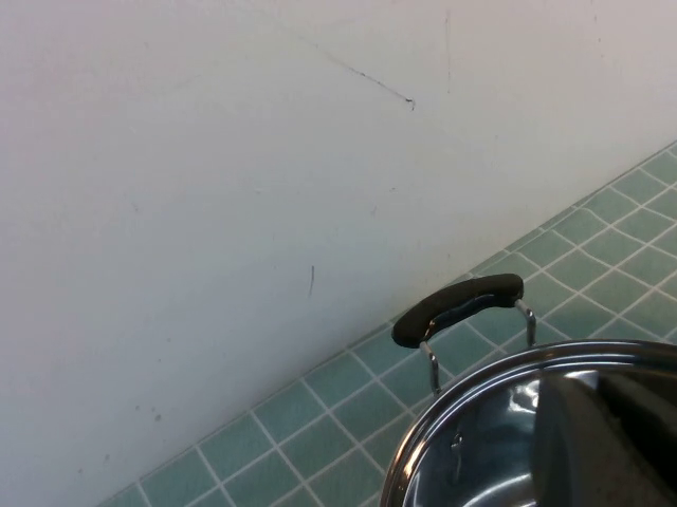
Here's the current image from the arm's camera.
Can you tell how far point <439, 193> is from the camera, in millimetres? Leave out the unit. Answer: 589
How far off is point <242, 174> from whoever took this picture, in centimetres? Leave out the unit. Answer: 45.8
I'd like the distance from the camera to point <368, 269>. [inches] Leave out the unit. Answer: 22.6
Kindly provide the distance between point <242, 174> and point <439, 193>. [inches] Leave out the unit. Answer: 8.2
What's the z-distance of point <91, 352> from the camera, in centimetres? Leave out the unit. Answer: 44.3
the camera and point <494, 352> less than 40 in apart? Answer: yes
